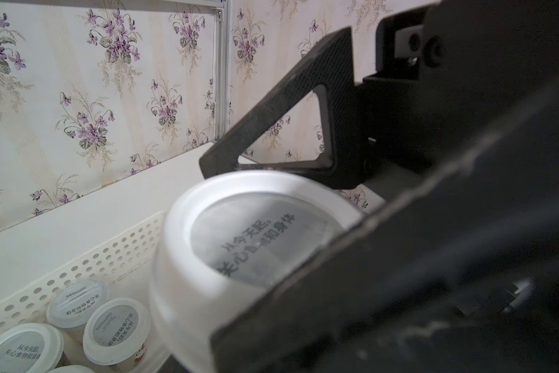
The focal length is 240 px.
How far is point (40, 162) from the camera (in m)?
0.507
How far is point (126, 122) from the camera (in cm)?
62.9
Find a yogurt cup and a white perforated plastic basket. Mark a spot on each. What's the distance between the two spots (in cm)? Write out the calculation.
Yogurt cup: pixel (118, 325), depth ≈ 29.0 cm
White perforated plastic basket: pixel (109, 263), depth ≈ 38.9 cm
Offset in the image plane ≈ 9.0 cm
Depth offset = 38.9 - 29.0 = 9.9 cm
Straight-line distance = √(offset in the image plane² + depth offset²) = √(9.0² + 9.9²) = 13.4 cm
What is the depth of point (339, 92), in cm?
10.2
